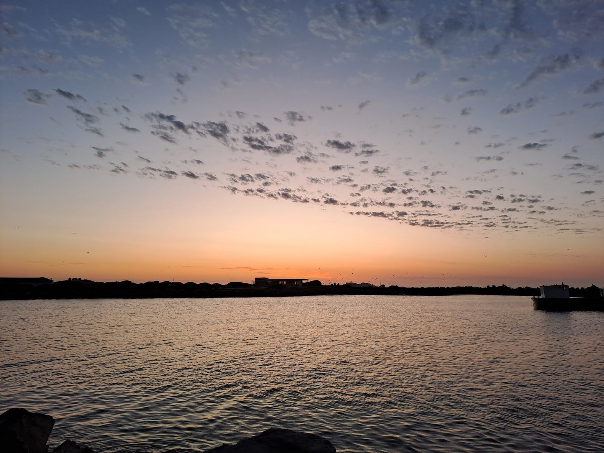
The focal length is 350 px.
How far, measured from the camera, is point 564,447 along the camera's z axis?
15648 mm

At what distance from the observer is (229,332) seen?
5281cm

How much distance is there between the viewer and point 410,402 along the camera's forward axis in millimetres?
21500

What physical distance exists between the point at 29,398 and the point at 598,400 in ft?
118

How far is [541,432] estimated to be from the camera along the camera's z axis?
17.3 m

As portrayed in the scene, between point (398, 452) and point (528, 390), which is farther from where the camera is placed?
point (528, 390)

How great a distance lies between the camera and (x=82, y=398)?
21.5 m

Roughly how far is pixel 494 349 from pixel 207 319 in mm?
51760

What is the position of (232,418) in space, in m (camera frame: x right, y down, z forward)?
(-3.72, 10.26, 18.55)

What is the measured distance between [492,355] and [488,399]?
1712 centimetres

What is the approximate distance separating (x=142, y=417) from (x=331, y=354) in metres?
22.6

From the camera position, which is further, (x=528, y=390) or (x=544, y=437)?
(x=528, y=390)

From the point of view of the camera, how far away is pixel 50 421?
14.4 metres

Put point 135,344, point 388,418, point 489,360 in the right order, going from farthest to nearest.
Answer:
point 135,344
point 489,360
point 388,418

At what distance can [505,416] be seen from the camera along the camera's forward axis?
19406 mm

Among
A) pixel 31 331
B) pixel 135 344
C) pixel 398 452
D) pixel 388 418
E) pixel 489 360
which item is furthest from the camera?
pixel 31 331

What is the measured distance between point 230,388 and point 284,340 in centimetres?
2306

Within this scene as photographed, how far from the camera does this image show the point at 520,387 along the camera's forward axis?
25.2 metres

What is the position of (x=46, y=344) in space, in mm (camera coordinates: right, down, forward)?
(-29590, 13681, 40312)

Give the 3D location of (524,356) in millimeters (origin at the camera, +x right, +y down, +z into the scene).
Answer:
(23707, 13881, 37094)

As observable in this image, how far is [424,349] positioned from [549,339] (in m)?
24.5

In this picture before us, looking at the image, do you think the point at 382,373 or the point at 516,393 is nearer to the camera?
the point at 516,393

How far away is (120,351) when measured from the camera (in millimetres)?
36875
